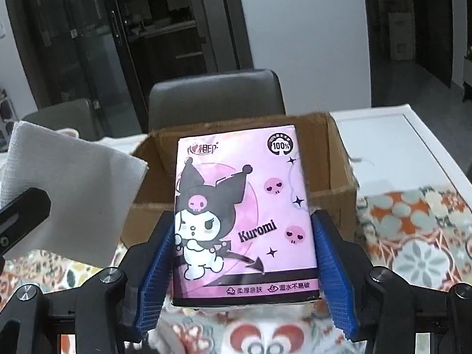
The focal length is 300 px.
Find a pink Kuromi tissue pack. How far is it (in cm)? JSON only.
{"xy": [245, 202], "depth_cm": 11.2}
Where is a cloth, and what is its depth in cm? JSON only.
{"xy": [69, 192], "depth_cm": 14.0}
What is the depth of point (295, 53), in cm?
142.0
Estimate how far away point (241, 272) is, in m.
0.098
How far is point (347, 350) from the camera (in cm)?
22.5
